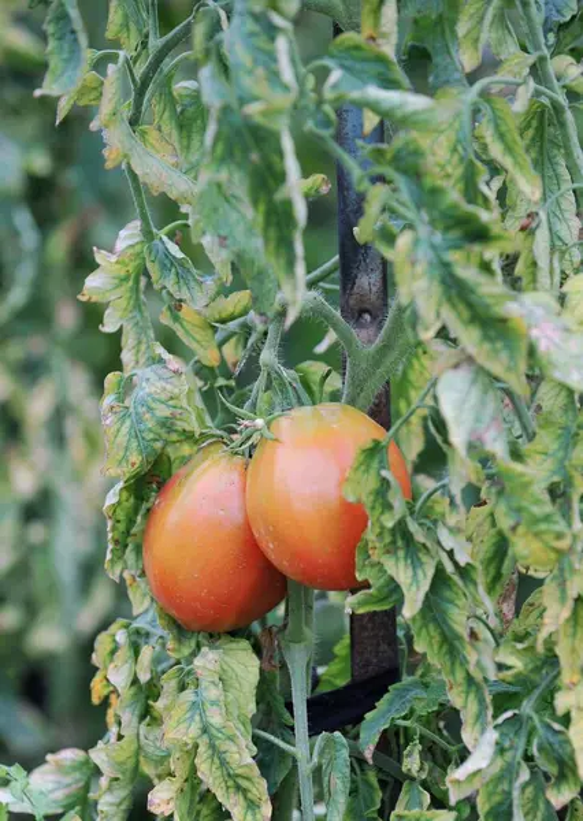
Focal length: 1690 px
(1) What's the depth to the spotted diseased leaf located at (253, 197)? I need it in meters.
Solution: The depth is 0.603 meters.
(2) how far away is the dark metal stake located at (366, 323) from the camera in this shot
I need it in meters.
Solution: The camera is 0.828 meters from the dark metal stake located at (366, 323).
(3) Less than 1 meter from the camera: is that where the red-orange tomato located at (314, 493) is? Reply YES or NO.
Solution: YES
